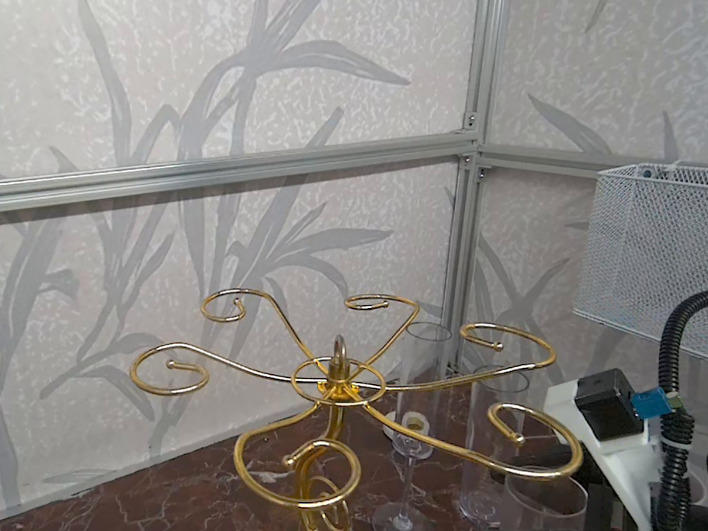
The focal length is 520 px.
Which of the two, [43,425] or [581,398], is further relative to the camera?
[43,425]

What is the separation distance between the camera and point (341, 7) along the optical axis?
77.3 centimetres

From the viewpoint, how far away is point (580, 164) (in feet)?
2.84

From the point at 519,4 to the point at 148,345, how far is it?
0.75 metres

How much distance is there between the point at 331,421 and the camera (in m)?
0.33

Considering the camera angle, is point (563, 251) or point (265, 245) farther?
point (563, 251)

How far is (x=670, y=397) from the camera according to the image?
1.211 feet

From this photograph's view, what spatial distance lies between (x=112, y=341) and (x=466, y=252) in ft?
2.16

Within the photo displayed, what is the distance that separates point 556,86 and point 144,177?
63.2cm

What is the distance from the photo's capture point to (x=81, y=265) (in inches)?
23.90

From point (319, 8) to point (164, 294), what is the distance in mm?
431

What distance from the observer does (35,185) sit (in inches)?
20.82

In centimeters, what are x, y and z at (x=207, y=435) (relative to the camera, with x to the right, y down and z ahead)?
(-23.6, 25.6, 79.7)

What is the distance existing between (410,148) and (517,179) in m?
0.19

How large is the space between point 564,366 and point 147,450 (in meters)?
0.68

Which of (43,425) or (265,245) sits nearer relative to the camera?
(43,425)

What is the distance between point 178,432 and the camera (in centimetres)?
76.3

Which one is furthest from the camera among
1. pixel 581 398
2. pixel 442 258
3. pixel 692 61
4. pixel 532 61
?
pixel 442 258

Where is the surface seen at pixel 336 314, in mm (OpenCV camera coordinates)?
(-38, 79, 919)

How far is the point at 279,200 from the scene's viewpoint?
0.78 m

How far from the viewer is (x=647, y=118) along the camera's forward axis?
0.81 meters

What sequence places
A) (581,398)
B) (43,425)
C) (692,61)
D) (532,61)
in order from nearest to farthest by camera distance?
(581,398), (43,425), (692,61), (532,61)

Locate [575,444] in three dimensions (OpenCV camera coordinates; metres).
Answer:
(0.133, 0.107, 0.370)
